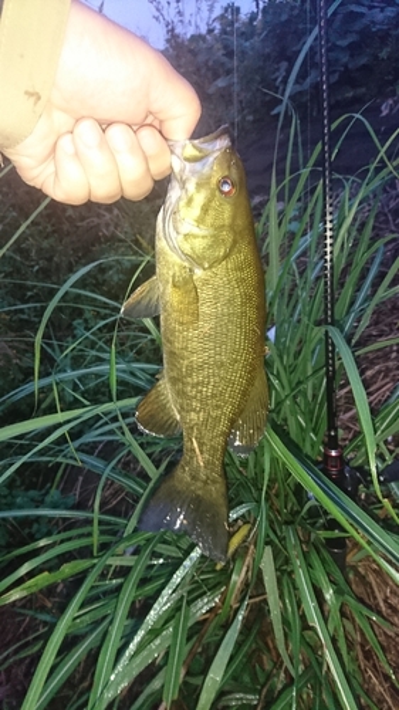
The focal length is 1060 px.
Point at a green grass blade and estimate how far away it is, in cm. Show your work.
Pixel: (176, 653)
Endpoints: (168, 706), (185, 595)
Apparent span = sqrt((185 - 168)^2 + (706 - 595)^2) = 112 px
Physical span ≈ 10.0 cm
Depth = focal length * physical span / apparent span = 1060 * 10.0 / 112 = 94.6 cm
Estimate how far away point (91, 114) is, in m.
0.951
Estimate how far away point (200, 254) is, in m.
0.888
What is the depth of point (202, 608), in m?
1.022
